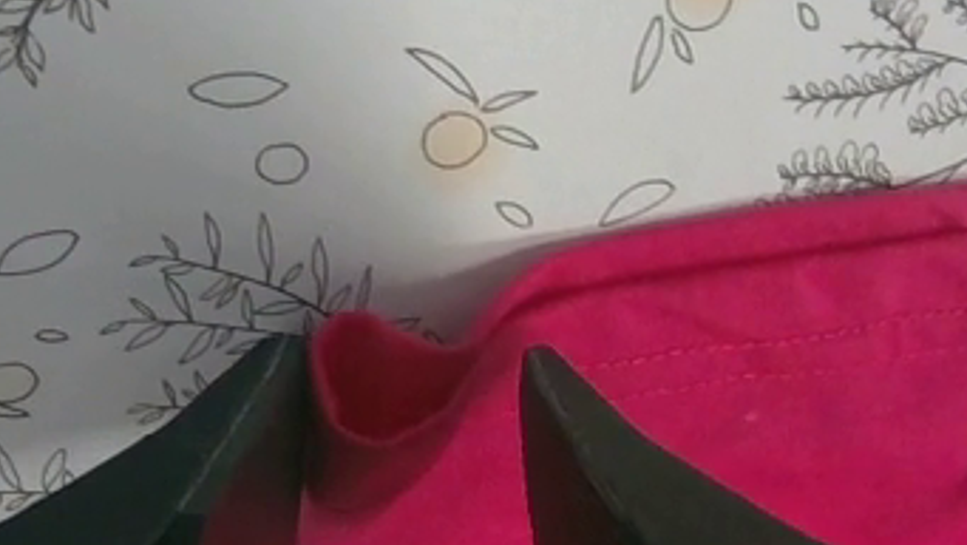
Estimate the straight-line distance from the gripper tips to the pink cloth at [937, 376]. Answer in meters.

0.088 m

